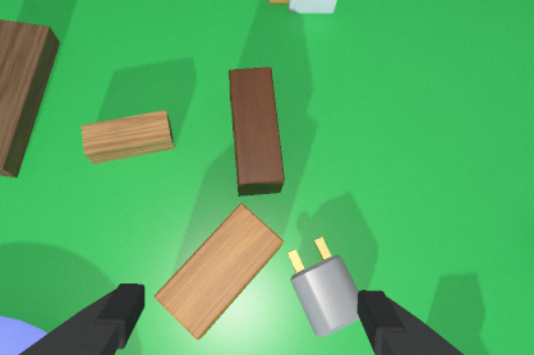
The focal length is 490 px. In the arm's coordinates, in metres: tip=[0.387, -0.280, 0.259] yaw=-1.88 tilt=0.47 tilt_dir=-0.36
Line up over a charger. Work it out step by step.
Charger: pixel (325, 291)
Where the gripper would land: (243, 308)
Error right in the image ≈ 0.056 m
Error up in the image ≈ 0.013 m
Image right, in the arm's axes = (cos(yaw), sin(yaw)) = (cos(-1.88), sin(-1.88)) = (-0.304, -0.953)
Image up, in the arm's axes = (-sin(yaw), cos(yaw)) = (0.953, -0.304)
Move = error right × image right + error up × image up = 0.056 × (-0.304, -0.953) + 0.013 × (0.953, -0.304) = (-0.005, -0.057) m
Target = tip + move = (0.387, -0.280) + (-0.005, -0.057) = (0.382, -0.337) m
Distance to move = √((-0.005)² + (-0.057)²) = 0.057 m
Lined up already (within 0.02 m)? 0.057 ≥ 0.02, so no
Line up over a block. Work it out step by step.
Block: pixel (219, 271)
Where the gripper would land: (243, 308)
Error right in the image ≈ -0.018 m
Error up in the image ≈ 0.023 m
Image right, in the arm's axes = (cos(yaw), sin(yaw)) = (cos(-1.88), sin(-1.88)) = (-0.304, -0.953)
Image up, in the arm's axes = (-sin(yaw), cos(yaw)) = (0.953, -0.304)
Move = error right × image right + error up × image up = -0.018 × (-0.304, -0.953) + 0.023 × (0.953, -0.304) = (0.027, 0.010) m
Target = tip + move = (0.387, -0.280) + (0.027, 0.010) = (0.414, -0.270) m
Distance to move = √(0.027² + 0.010²) = 0.029 m
Lined up already (within 0.02 m)? 0.029 ≥ 0.02, so no
